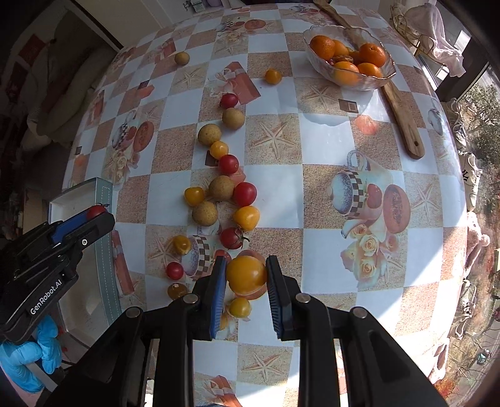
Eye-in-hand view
Q1. Determine the physical width of the small red tomato seen at <228, 163>.
A1. Somewhere near 20 mm.

Q2. Camera distance of the yellow-orange tomato seen at <245, 273>?
A2. Looks like 103 mm.

